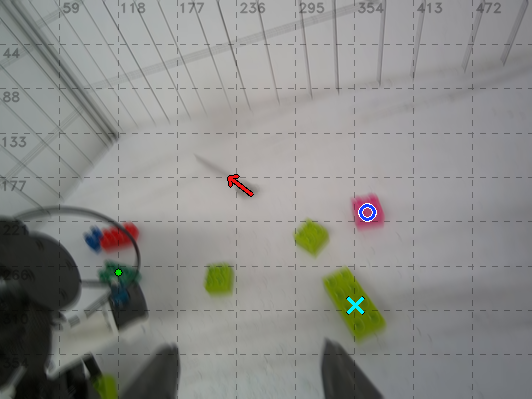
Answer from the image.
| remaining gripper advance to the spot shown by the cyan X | 0.127 meters |
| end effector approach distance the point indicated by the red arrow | 0.393 meters |
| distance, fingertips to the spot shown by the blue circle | 0.270 meters |
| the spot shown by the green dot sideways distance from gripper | 0.210 meters left |
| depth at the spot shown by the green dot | 0.391 meters |
